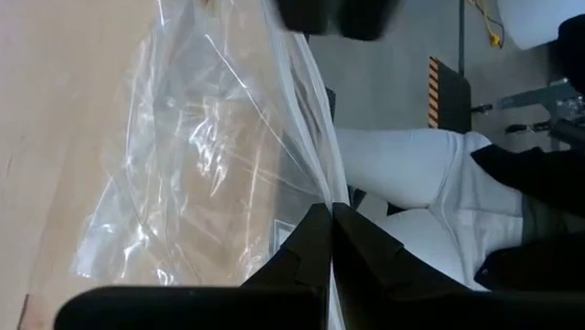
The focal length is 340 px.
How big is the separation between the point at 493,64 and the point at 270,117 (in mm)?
2785

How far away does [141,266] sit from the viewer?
0.265 m

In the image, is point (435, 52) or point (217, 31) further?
point (435, 52)

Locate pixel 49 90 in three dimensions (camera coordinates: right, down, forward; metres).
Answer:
(-0.175, -0.054, 0.239)

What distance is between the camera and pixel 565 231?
61.8 cm

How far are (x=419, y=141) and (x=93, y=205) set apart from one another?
70.7 centimetres

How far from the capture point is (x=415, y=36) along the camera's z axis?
1.932 metres

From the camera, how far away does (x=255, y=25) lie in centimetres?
33.9

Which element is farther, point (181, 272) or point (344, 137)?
point (344, 137)

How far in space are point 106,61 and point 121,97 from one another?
31 mm

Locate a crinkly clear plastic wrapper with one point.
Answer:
(203, 167)

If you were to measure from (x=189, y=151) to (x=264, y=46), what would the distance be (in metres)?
0.132

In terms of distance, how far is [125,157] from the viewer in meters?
0.264

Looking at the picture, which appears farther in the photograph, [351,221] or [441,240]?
[441,240]

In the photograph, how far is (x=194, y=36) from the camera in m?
0.307

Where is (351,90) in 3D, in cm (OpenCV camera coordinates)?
(26.6, -34.0, 154.4)

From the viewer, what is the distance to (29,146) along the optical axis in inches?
9.02

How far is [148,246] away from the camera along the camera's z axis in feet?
0.881
